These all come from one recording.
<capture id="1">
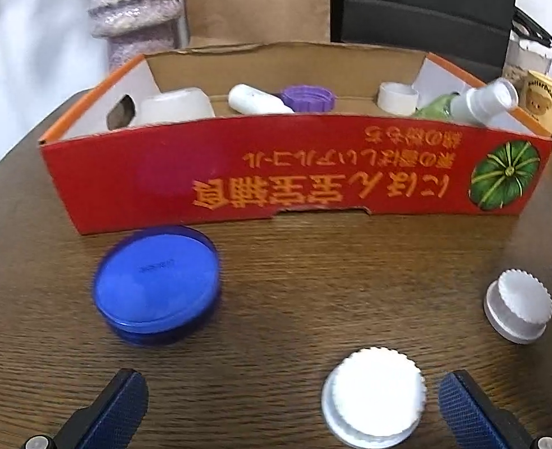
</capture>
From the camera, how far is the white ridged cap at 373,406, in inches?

Its depth is about 4.1 inches.

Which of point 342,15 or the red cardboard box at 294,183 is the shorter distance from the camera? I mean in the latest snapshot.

Going with the red cardboard box at 294,183.

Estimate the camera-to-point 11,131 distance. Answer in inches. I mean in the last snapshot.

It's roughly 21.7 inches from the lens.

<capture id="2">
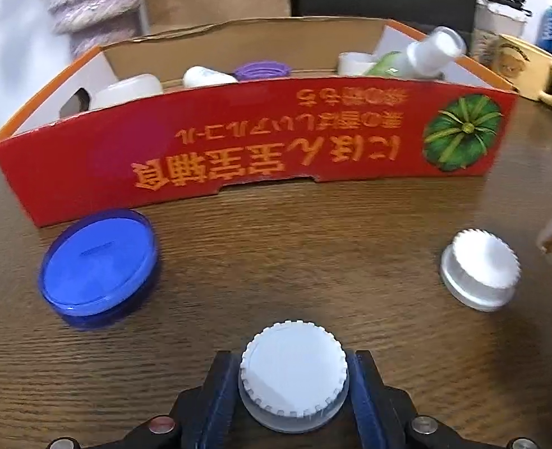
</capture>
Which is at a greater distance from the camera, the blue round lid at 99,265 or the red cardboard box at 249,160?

The red cardboard box is more distant.

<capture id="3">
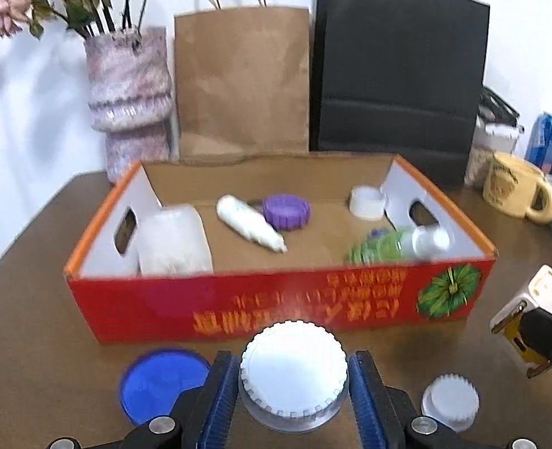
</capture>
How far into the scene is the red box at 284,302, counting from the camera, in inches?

Roughly 9.1 inches from the viewpoint.

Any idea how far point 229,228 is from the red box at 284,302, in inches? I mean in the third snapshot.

About 6.9 inches apart.

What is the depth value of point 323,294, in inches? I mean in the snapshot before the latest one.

Close to 5.9 inches.

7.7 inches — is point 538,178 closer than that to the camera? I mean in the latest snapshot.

No

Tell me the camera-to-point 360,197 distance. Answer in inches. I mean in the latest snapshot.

Looks like 17.0 inches.

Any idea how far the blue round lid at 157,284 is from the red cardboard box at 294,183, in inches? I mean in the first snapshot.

About 3.6 inches, straight-line.

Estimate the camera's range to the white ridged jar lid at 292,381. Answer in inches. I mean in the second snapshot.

The white ridged jar lid at 292,381 sits about 4.2 inches away.

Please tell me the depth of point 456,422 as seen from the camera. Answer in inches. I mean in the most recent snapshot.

About 6.7 inches from the camera.

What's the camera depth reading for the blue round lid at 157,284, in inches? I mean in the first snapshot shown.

Close to 6.0 inches.

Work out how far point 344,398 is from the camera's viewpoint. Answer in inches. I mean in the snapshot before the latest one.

The depth is 4.2 inches.

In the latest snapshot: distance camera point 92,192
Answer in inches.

Roughly 19.3 inches from the viewpoint.

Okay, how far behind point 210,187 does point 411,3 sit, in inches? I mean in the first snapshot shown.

Roughly 6.9 inches farther from the camera.

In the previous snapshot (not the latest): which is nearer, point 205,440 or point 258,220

Point 205,440 is the nearer one.

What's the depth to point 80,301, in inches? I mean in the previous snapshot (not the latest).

5.3 inches.

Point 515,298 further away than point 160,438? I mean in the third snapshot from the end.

Yes

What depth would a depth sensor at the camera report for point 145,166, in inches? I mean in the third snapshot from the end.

Around 6.9 inches.

